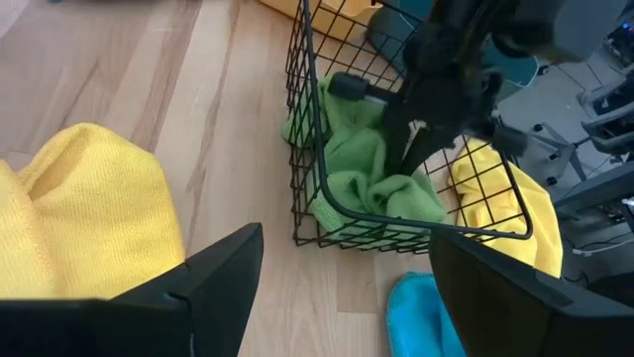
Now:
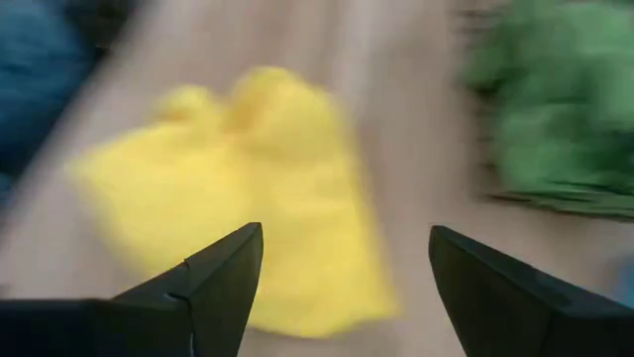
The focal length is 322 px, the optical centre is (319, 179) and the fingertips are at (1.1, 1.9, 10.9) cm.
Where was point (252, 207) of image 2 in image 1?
[59, 277]
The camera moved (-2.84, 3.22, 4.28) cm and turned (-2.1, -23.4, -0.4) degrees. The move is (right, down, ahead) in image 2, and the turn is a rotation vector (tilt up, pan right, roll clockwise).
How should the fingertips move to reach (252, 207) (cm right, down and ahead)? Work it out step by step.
Match in image 1: (59, 277)
Lens distortion: small
Corrected for the turn = (59, 277) rotated by (2.1, 23.4, 0.4) degrees = (230, 246)
Disparity in y = 246 - 207 = 39 px
Pixels from centre = 246 - 179 = 67 px
Depth = (focal length * move down - pixels from centre * move ahead) / disparity = (322 * 3.22 - 67 * 4.28) / 39 = (1036.84 - 286.76) / 39 = 750.08 / 39 = 19.2 cm
Right of the camera = (x - centre x) * depth / focal length = (252 - 319) * 19.2 / 322 = -4.0 cm
Down from the camera = (y - centre y) * depth / focal length = (207 - 179) * 19.2 / 322 = 1.7 cm
From the fingertips = (right, down, depth) - fingertips = (-4.0, 1.7, 19.2) - (1.1, 1.9, 10.9) = (-5.1, -0.2, 8.3) cm
Would closing now pinch that exact spot? no
